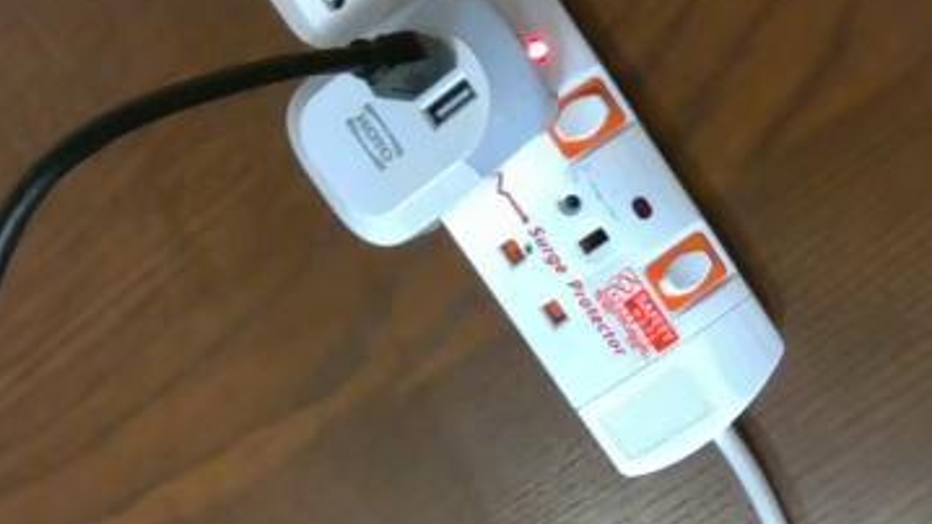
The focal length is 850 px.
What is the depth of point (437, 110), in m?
0.213
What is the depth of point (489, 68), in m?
0.209
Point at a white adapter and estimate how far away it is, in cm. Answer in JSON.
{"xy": [533, 94], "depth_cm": 21.4}
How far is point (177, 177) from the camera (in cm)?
28.6
